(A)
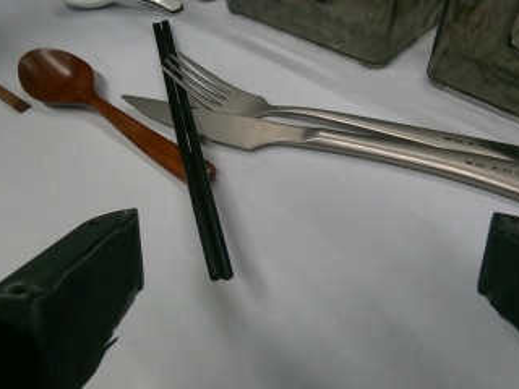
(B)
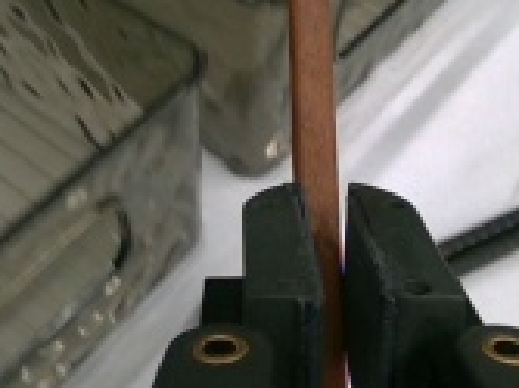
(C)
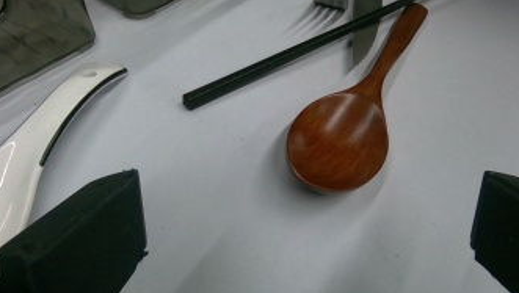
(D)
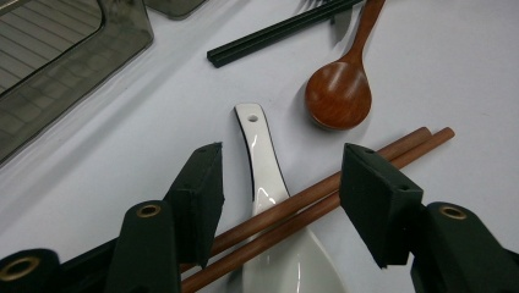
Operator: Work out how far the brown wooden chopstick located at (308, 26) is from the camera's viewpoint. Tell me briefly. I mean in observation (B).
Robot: 0.120 metres.
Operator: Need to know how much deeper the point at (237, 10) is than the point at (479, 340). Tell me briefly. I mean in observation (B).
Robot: The point at (237, 10) is 0.101 metres farther back.
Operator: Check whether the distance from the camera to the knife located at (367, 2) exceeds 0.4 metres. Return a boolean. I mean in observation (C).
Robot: False
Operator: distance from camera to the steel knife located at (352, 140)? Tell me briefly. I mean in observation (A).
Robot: Estimated at 0.168 metres.
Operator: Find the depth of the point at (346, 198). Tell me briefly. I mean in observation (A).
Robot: Close to 0.154 metres.
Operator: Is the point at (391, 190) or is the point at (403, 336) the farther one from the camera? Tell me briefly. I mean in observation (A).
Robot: My answer is the point at (391, 190).
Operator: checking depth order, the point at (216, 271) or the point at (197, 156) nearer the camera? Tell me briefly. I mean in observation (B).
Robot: It looks like the point at (197, 156) is nearer.
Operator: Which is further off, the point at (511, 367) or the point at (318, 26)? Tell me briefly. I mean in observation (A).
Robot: The farther one is the point at (318, 26).
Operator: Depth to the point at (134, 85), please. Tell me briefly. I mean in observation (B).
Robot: The point at (134, 85) sits about 0.186 metres away.
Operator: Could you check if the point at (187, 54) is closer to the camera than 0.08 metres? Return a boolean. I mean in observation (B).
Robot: False
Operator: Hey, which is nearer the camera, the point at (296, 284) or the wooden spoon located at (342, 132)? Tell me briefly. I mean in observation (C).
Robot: The point at (296, 284), it seems.
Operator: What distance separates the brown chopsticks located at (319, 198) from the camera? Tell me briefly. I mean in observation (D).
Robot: 0.130 metres from the camera.
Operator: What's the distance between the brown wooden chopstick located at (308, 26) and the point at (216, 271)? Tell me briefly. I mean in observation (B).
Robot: About 0.109 metres.
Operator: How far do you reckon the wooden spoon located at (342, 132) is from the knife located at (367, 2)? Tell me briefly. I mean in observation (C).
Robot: Just about 0.138 metres.
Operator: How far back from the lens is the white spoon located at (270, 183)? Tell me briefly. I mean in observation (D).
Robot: Its depth is about 0.138 metres.
